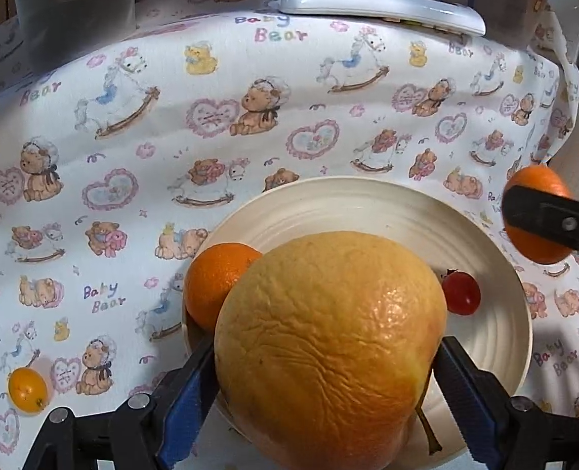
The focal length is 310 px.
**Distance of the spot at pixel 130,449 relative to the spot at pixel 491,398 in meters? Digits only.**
0.092

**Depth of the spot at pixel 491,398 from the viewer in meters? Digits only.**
0.061

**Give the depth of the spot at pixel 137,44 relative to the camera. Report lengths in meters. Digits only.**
0.123

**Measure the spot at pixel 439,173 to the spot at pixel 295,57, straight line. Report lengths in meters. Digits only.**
0.188

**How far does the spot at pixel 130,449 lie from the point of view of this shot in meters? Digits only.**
0.052

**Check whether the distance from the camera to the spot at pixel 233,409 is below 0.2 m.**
Yes

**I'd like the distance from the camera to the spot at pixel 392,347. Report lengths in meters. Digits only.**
0.073

